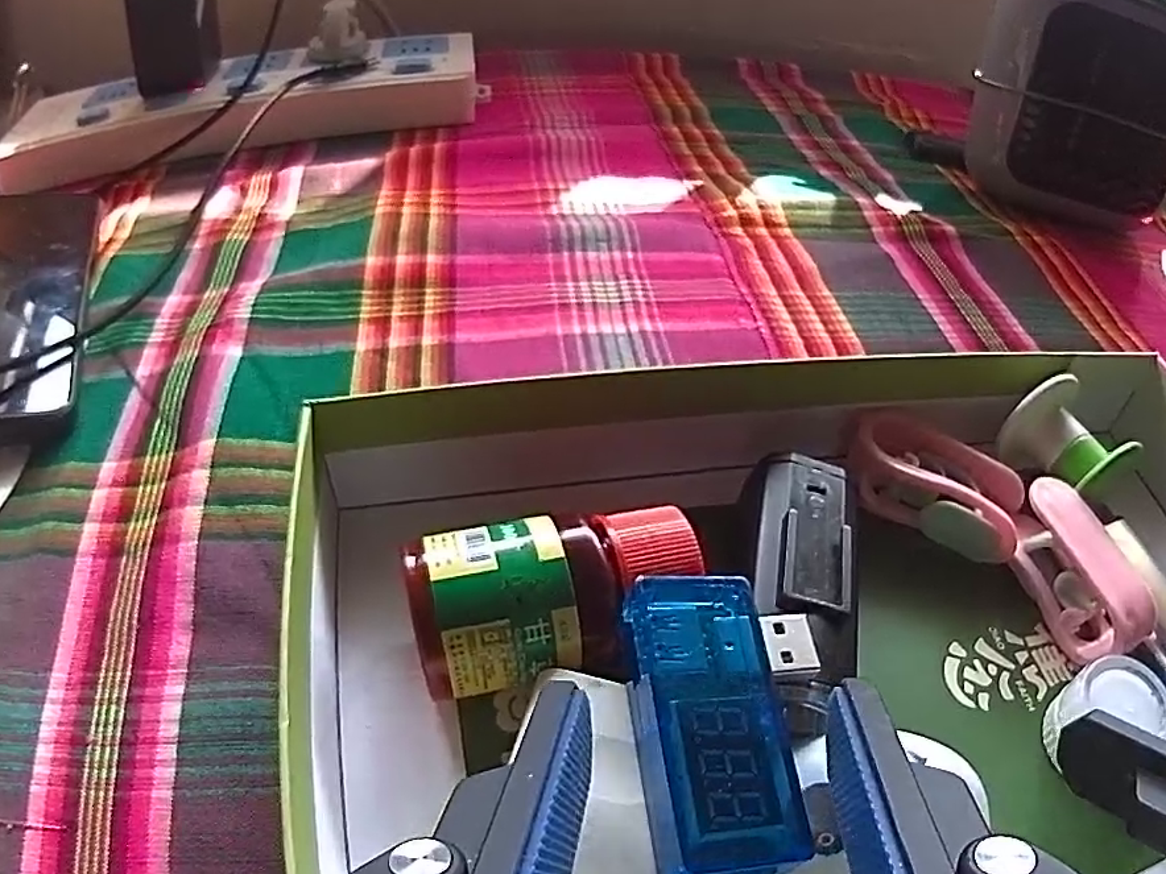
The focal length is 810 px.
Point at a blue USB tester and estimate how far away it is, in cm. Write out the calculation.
Position in the image: (719, 759)
Edges: (640, 741), (785, 715)
Apparent size = sqrt((785 - 640)^2 + (741 - 715)^2) = 147 px
Physical size: about 2.4 cm
Depth = focal length * physical size / apparent size = 810 * 2.4 / 147 = 13.2 cm
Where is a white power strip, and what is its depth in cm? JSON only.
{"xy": [381, 102], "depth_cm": 31.6}
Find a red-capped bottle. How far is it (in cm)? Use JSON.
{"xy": [508, 605], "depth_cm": 14.0}
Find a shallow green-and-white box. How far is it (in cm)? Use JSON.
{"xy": [301, 601], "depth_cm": 13.4}
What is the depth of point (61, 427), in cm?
18.1
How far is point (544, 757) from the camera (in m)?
0.100
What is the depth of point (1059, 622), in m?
0.184
